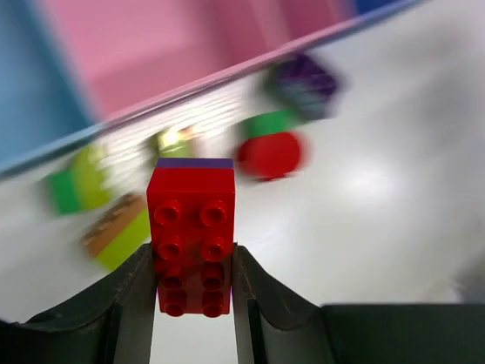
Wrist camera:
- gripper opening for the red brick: 31 mm
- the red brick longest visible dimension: 68 mm
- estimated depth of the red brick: 130 mm
